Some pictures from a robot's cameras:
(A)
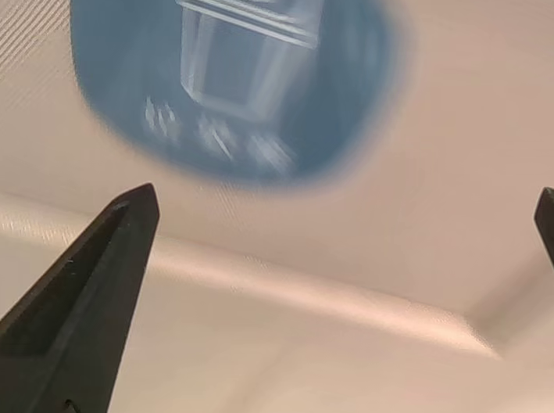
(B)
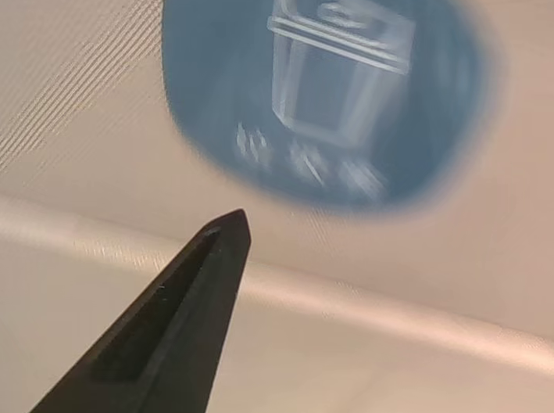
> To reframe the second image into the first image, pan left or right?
right
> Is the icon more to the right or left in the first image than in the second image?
left
